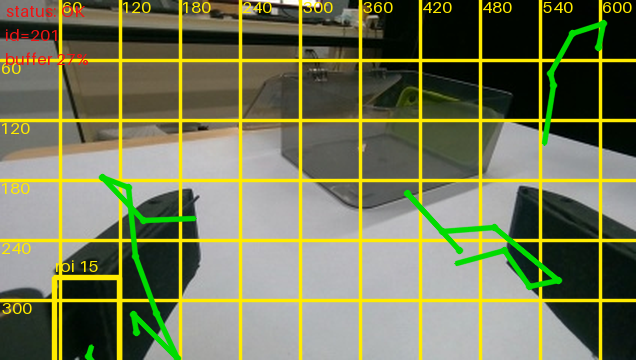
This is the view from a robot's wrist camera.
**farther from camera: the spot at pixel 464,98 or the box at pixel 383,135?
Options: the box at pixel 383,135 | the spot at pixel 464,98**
the spot at pixel 464,98

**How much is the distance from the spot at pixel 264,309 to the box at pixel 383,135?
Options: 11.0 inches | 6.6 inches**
6.6 inches

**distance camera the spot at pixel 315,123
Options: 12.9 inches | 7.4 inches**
12.9 inches

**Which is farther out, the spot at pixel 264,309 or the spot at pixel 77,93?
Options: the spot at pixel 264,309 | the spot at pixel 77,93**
the spot at pixel 77,93

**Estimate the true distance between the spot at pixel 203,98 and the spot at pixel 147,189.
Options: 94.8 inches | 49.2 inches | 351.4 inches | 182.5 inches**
49.2 inches

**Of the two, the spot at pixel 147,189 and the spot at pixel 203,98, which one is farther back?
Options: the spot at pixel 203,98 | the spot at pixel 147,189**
the spot at pixel 203,98

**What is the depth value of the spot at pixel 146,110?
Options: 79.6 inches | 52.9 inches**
52.9 inches

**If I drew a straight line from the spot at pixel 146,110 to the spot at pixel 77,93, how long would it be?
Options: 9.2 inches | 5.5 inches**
9.2 inches

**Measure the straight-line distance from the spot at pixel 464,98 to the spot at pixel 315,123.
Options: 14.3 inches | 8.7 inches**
8.7 inches

